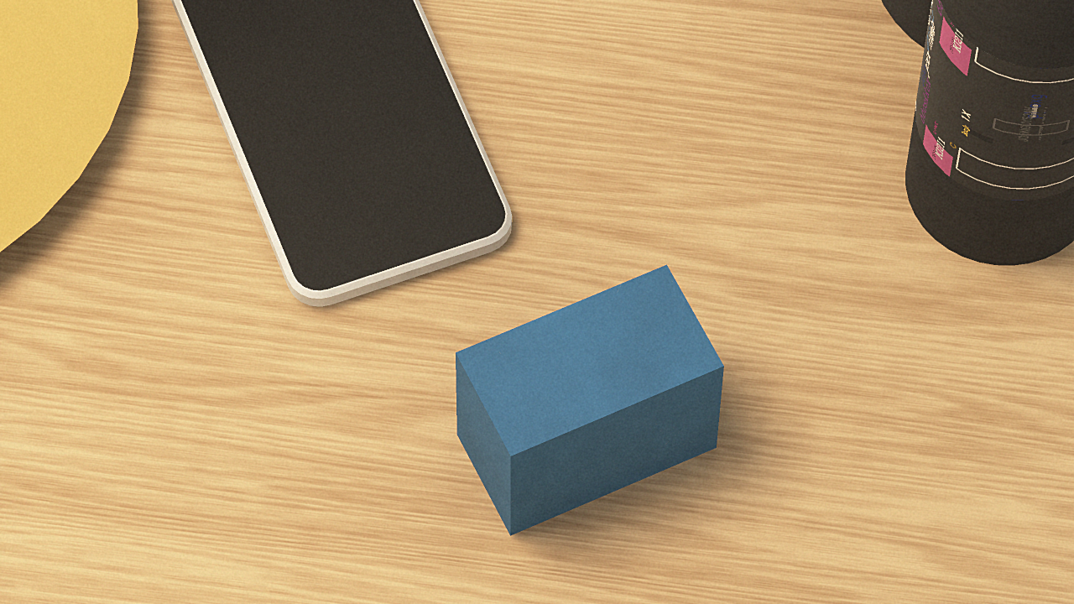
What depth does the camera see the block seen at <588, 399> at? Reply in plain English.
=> Depth: 130 centimeters.
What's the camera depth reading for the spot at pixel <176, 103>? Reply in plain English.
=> It's 140 centimeters away.
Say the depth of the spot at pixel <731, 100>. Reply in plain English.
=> Roughly 141 centimeters.
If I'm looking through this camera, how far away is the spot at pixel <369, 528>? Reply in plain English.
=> Somewhere near 133 centimeters.
